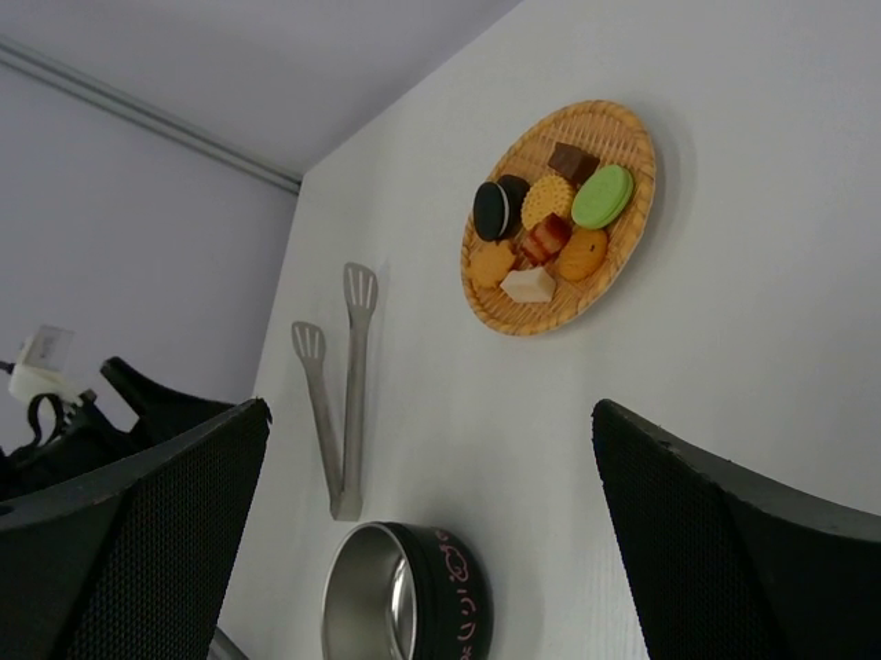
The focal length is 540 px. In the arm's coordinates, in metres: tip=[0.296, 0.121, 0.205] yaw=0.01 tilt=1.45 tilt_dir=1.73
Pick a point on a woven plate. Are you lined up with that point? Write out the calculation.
Woven plate: pixel (600, 127)
Spot straight below the gripper: (744, 502)
Offset right in the image ≈ -0.017 m
Offset up in the image ≈ 0.259 m
Image right, in the arm's axes = (cos(yaw), sin(yaw)) = (cos(0.01), sin(0.01)) = (1.000, 0.010)
Image up, in the arm's axes = (-sin(yaw), cos(yaw)) = (-0.010, 1.000)
Move = offset right × image right + offset up × image up = -0.017 × (1.000, 0.010) + 0.259 × (-0.010, 1.000) = (-0.020, 0.259) m
Target = tip + move = (0.296, 0.121) + (-0.020, 0.259) = (0.276, 0.380) m
Length of the move = √((-0.020)² + 0.259²) = 0.260 m
Lined up (within 0.02 m)? 0.260 ≥ 0.02, so no
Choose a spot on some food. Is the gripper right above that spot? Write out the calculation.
Food: pixel (582, 255)
Spot straight below the gripper: (744, 502)
Offset right in the image ≈ -0.048 m
Offset up in the image ≈ 0.164 m
Image right, in the arm's axes = (cos(yaw), sin(yaw)) = (cos(0.01), sin(0.01)) = (1.000, 0.010)
Image up, in the arm's axes = (-sin(yaw), cos(yaw)) = (-0.010, 1.000)
Move = offset right × image right + offset up × image up = -0.048 × (1.000, 0.010) + 0.164 × (-0.010, 1.000) = (-0.050, 0.164) m
Target = tip + move = (0.296, 0.121) + (-0.050, 0.164) = (0.246, 0.285) m
Length of the move = √((-0.050)² + 0.164²) = 0.171 m
Lined up (within 0.02 m)? 0.171 ≥ 0.02, so no
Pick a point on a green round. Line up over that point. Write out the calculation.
Green round: pixel (603, 195)
Spot straight below the gripper: (744, 502)
Offset right in the image ≈ -0.022 m
Offset up in the image ≈ 0.194 m
Image right, in the arm's axes = (cos(yaw), sin(yaw)) = (cos(0.01), sin(0.01)) = (1.000, 0.010)
Image up, in the arm's axes = (-sin(yaw), cos(yaw)) = (-0.010, 1.000)
Move = offset right × image right + offset up × image up = -0.022 × (1.000, 0.010) + 0.194 × (-0.010, 1.000) = (-0.024, 0.194) m
Target = tip + move = (0.296, 0.121) + (-0.024, 0.194) = (0.272, 0.315) m
Length of the move = √((-0.024)² + 0.194²) = 0.195 m
Lined up before moving (within 0.02 m)? 0.195 ≥ 0.02, so no
